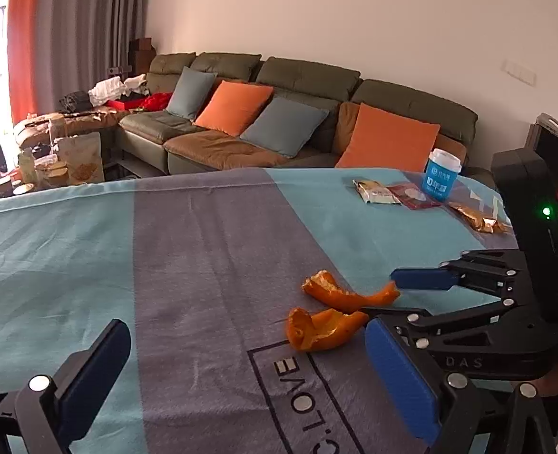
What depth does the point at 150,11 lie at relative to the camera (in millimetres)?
2609

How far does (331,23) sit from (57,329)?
2078 millimetres

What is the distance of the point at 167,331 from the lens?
0.17 metres

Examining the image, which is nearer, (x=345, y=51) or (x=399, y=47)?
(x=399, y=47)

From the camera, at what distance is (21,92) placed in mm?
1978

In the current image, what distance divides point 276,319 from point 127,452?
12.8 cm

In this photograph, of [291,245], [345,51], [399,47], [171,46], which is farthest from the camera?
[171,46]

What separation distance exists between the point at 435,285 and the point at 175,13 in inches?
135.17

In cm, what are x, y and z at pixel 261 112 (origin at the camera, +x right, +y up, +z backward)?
(-9.4, 71.3, -172.1)

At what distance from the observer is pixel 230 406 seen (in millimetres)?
133

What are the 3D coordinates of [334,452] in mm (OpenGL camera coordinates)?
(32, -116, -117)

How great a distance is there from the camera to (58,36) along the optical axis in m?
2.02

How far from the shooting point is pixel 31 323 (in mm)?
136

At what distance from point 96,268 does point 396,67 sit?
1.81m

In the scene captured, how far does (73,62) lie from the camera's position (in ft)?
7.66

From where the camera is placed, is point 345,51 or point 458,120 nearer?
point 458,120

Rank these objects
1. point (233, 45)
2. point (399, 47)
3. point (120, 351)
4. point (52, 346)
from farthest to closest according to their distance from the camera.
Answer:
point (233, 45), point (399, 47), point (52, 346), point (120, 351)

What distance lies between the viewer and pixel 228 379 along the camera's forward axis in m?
0.15

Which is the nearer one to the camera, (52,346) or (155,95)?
(52,346)

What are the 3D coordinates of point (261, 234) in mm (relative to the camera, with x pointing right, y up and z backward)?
(-16, -7, -273)

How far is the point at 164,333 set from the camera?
164mm

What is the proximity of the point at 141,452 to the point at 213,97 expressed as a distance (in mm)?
2035

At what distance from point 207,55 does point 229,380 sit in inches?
99.66
